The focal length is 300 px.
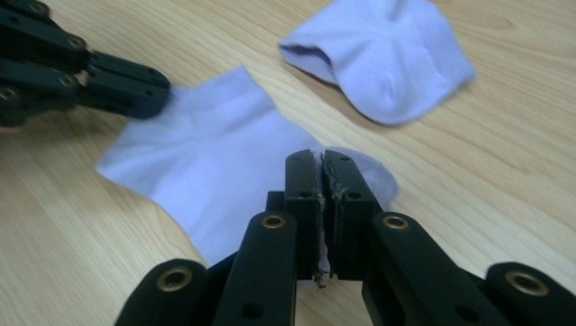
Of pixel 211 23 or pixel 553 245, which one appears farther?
pixel 211 23

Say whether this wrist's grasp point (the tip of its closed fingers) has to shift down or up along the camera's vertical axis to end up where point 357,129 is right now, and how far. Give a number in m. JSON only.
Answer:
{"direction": "up", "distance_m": 0.025}

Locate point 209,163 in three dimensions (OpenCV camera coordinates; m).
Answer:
(-0.042, 0.001, 0.159)

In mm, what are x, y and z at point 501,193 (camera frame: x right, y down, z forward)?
(105, 15, 143)

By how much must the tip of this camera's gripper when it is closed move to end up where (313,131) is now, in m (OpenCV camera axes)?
(0.006, -0.024, 0.055)

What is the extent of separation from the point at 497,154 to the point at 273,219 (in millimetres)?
139

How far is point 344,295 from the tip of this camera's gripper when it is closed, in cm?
5.7

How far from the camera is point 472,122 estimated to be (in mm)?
161

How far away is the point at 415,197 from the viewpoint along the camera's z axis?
146 mm

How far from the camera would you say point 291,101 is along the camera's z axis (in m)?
0.18

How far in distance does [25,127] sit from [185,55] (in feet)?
0.36

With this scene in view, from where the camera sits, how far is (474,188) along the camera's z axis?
5.73 inches

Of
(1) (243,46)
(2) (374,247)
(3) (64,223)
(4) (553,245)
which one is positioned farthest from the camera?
(1) (243,46)

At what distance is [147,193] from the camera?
15.6 cm

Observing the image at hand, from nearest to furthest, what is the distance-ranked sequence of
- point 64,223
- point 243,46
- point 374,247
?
point 374,247
point 64,223
point 243,46

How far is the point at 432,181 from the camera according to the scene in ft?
0.49

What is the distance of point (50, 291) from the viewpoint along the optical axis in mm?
140

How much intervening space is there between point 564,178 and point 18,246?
0.28m

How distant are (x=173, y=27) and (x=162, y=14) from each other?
0.064 ft

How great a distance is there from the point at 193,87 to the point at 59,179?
9.2 cm

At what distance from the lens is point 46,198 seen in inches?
6.37

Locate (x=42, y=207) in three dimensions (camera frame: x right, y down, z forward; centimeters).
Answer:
(-13.3, 2.4, 16.0)

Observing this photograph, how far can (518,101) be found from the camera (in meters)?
0.17

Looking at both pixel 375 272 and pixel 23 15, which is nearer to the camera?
pixel 375 272

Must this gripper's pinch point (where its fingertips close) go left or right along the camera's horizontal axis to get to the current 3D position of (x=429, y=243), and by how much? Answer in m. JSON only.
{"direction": "right", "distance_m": 0.022}

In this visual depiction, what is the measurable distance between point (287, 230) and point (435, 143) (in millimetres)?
122

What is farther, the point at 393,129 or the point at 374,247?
the point at 393,129
